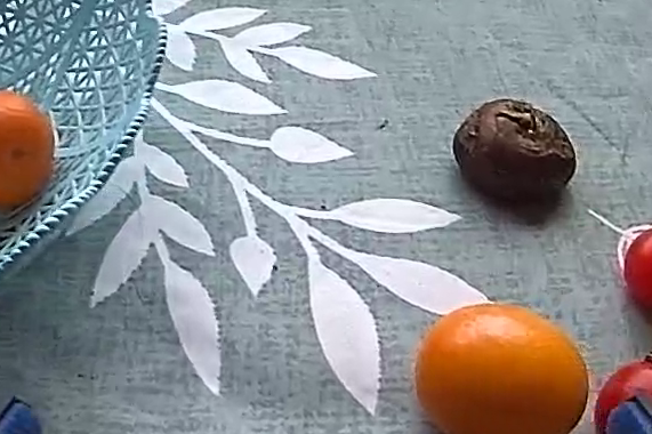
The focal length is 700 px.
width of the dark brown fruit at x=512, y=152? approx. 4.2 centimetres
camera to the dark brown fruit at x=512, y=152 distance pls approx. 22.7 centimetres
